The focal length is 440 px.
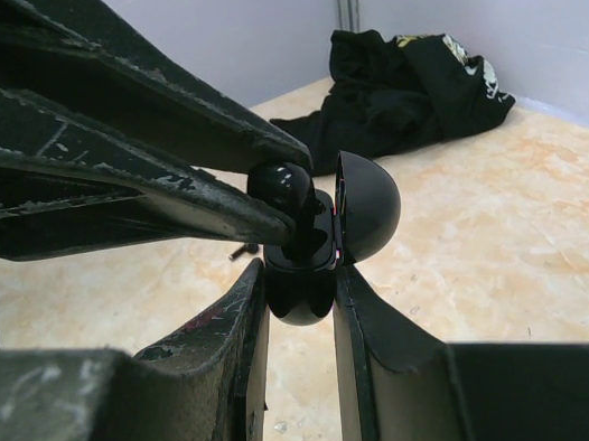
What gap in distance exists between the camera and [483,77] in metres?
0.593

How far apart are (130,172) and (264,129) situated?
0.033 meters

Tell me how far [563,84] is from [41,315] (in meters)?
0.698

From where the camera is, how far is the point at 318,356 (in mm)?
358

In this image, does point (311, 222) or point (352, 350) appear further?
point (311, 222)

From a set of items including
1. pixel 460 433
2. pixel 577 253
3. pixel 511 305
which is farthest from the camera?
pixel 577 253

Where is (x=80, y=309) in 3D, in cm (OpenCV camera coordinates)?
(-21.2, 8.8, 44.8)

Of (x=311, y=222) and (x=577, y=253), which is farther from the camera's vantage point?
(x=577, y=253)

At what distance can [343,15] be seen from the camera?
2.794 ft

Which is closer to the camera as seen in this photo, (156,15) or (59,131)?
(59,131)

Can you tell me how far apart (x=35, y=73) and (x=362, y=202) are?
0.264 ft

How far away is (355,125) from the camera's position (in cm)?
60.0

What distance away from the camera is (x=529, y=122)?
58.8cm

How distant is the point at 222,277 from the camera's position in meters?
0.449

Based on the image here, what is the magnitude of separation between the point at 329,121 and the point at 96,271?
0.365 m

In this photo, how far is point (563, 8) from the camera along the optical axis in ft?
1.744

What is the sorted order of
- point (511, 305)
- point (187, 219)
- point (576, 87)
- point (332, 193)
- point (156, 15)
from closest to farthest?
point (187, 219) < point (511, 305) < point (332, 193) < point (576, 87) < point (156, 15)

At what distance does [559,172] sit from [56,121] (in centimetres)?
54.2

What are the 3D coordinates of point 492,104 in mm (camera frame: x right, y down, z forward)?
(270, -158, 579)

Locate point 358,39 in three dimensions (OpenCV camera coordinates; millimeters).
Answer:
(108, -302, 719)

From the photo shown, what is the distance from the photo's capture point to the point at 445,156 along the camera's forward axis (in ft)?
1.828

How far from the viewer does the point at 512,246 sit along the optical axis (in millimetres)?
415

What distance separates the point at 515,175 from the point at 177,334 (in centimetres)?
50.6
